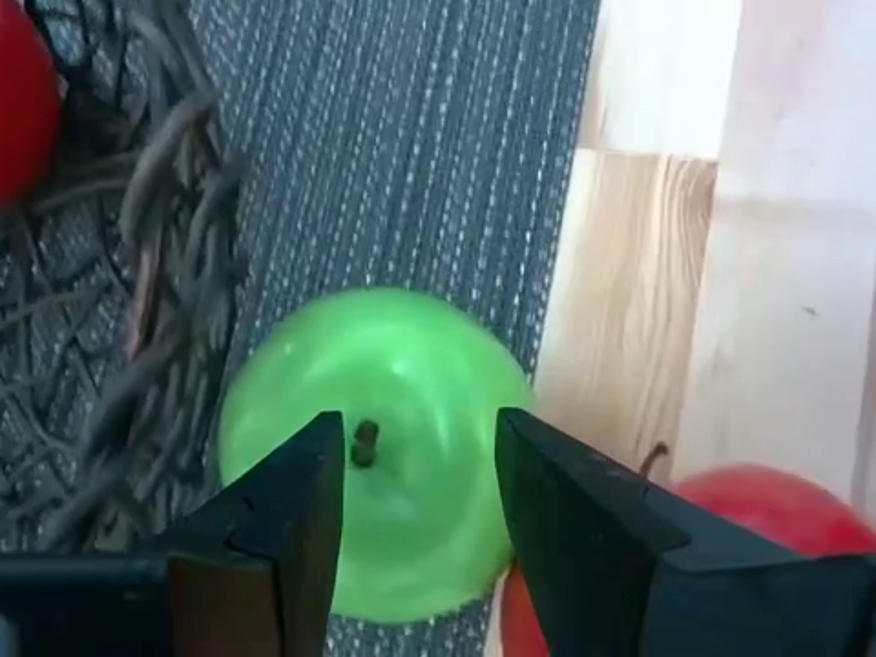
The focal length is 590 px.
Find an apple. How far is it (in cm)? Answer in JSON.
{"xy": [380, 356], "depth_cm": 13.1}
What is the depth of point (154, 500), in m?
0.203
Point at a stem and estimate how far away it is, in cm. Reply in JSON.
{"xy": [364, 449], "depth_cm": 12.6}
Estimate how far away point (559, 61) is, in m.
0.199
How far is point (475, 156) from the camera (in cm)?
20.1
